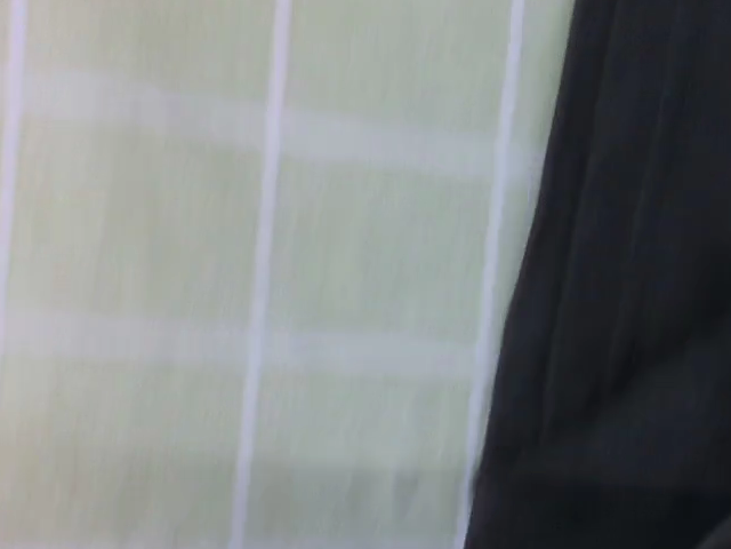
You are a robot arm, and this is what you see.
Measured in 3D, the distance from point (370, 506) to point (292, 166) is 7.2 centimeters.
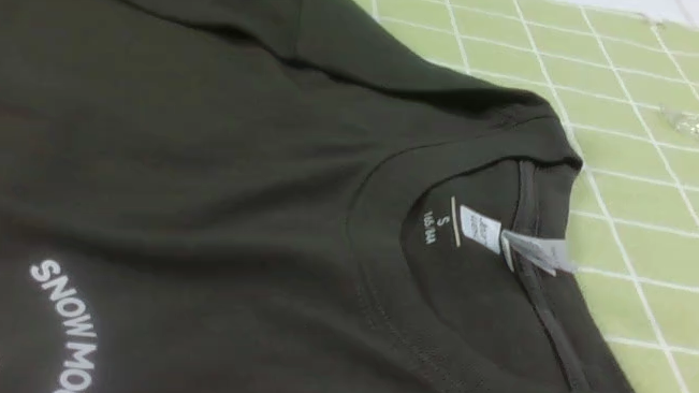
Measured in 3D, the distance from point (181, 148) to point (77, 105) is 4.7 centimeters.
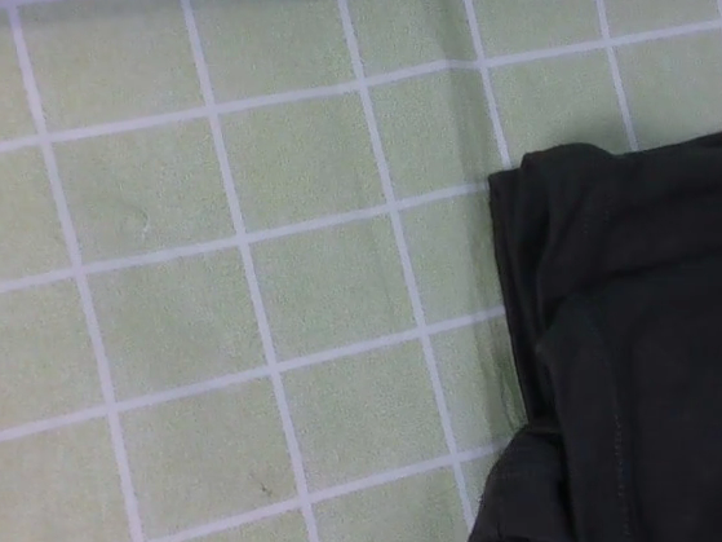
Measured in 3D, the distance from point (597, 115) to point (370, 471) is 13.9 centimeters.
